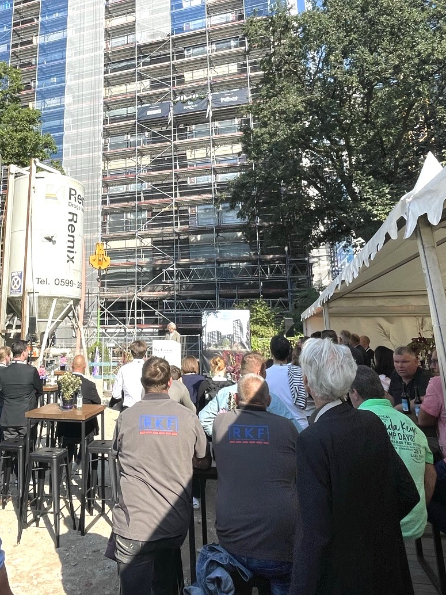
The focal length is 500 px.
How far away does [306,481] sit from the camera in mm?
1929

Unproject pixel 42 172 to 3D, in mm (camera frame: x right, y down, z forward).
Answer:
(-5456, -3798, 14215)

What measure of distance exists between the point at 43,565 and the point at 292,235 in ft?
64.5

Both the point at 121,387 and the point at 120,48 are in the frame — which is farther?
the point at 120,48

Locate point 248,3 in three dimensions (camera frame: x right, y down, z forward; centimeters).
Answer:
(136, -1557, 2528)

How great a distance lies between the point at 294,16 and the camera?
66.0 feet

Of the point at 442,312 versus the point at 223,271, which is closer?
the point at 442,312

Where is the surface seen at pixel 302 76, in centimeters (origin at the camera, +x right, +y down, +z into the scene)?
(319, -902, 2011)

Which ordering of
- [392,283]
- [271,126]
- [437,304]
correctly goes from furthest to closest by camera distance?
[271,126] > [392,283] > [437,304]

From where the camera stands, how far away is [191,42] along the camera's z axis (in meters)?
26.4

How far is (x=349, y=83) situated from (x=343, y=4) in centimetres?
338

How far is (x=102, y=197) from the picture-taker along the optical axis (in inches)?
1026

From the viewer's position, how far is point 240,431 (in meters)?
2.74

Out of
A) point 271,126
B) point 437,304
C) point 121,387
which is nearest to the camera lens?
point 437,304

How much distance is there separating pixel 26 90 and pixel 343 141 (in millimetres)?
19485

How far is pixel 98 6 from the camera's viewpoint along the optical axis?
87.9 ft

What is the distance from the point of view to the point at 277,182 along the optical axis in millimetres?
21082

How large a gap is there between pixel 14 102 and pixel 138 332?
1175 centimetres

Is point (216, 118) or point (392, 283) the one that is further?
point (216, 118)

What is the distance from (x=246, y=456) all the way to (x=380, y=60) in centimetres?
1869

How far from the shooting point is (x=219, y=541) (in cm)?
267

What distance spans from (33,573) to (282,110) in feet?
60.5

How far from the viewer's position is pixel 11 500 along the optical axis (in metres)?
5.86
